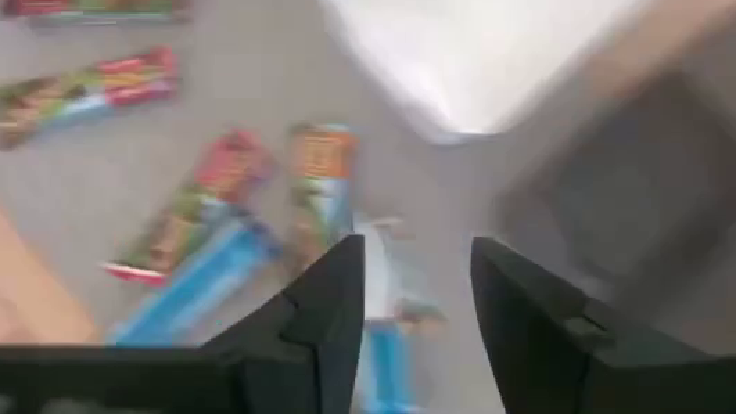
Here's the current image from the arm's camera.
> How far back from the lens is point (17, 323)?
11 inches
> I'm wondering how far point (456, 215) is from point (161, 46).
9 inches
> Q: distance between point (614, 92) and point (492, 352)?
12 inches
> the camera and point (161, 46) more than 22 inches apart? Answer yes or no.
no
